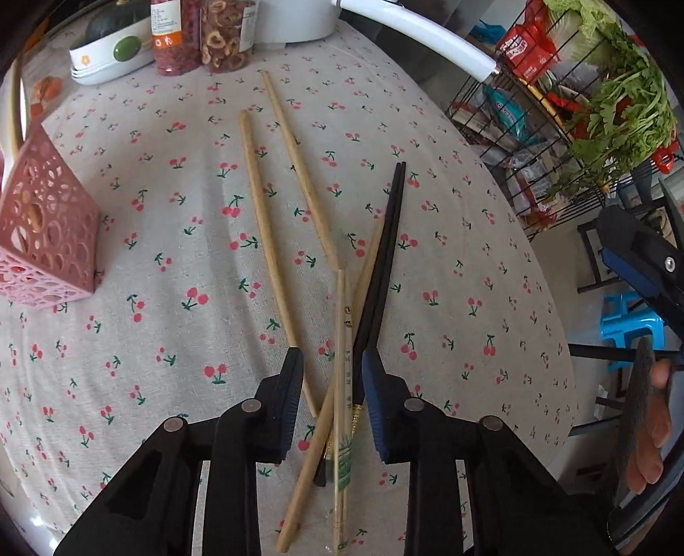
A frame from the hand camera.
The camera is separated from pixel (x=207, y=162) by 16.4 cm.
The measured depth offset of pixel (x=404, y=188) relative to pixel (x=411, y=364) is 4.1 cm.
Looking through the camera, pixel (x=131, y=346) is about 12.0 cm away.
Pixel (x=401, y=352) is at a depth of 16.4 cm.
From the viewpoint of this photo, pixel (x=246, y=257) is 15.5 cm away.
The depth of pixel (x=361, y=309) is 16.4 cm.
